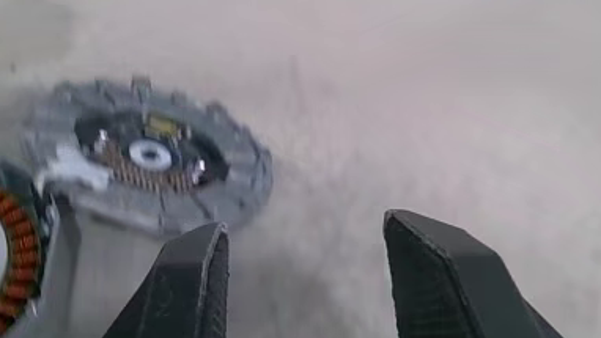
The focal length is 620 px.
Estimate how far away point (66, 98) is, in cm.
21.3
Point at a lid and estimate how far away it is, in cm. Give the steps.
Pixel: (148, 157)
Endpoints: (31, 116), (266, 197)
Size in pixels = sqrt((266 - 31)^2 + (197 - 116)^2) = 249 px
Physical size ≈ 8.0 cm
Distance from the camera = focal length * physical size / size in pixels = 620 * 8.0 / 249 = 19.9 cm
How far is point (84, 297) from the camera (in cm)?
17.6
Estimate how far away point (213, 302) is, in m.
0.08
